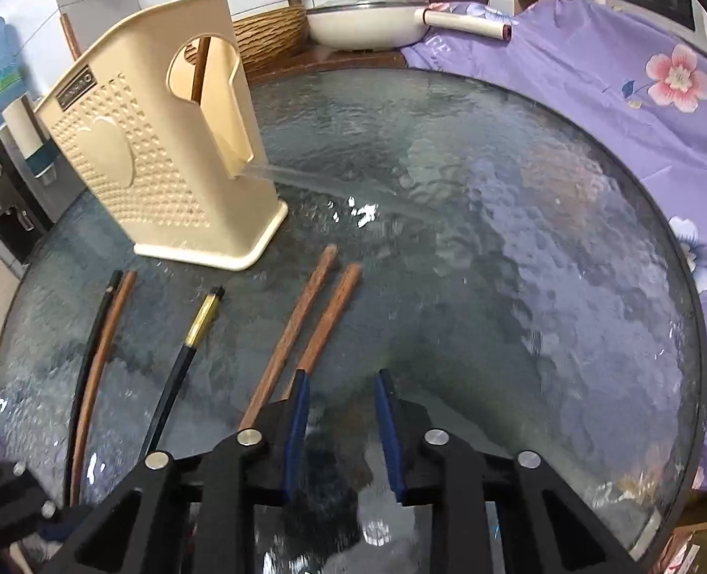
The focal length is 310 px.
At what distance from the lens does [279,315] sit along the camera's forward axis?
0.161m

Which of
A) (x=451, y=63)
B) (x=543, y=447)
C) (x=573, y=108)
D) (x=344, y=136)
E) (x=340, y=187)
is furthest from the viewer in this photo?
(x=451, y=63)

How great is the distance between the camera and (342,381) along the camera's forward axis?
0.444 ft

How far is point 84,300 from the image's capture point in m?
0.198

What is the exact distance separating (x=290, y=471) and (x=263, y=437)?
0.012m

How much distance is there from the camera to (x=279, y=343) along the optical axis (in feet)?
0.478

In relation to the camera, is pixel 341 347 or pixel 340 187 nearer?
pixel 341 347

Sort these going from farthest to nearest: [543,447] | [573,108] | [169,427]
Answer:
[573,108]
[169,427]
[543,447]

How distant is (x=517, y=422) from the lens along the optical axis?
0.112 meters

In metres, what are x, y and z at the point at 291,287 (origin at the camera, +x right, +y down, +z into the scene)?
(-0.035, 0.000, 0.172)

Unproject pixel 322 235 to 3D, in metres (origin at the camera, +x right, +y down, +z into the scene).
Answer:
(-0.019, -0.033, 0.194)

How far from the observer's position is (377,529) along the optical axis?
0.094 meters

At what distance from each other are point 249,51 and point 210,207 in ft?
2.087

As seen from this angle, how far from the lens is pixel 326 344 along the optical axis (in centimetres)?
14.8

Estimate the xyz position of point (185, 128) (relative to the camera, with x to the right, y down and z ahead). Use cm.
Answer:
(-7.4, -7.1, 11.1)

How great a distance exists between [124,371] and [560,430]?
9.47 inches

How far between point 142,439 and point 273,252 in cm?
13.8

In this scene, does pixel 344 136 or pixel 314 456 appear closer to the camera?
pixel 314 456

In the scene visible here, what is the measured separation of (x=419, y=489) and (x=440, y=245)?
0.141 m

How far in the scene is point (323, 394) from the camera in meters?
0.133

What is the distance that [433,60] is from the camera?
1.644 ft

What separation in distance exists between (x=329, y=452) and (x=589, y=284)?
0.170m

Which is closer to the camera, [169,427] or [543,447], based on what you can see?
[543,447]
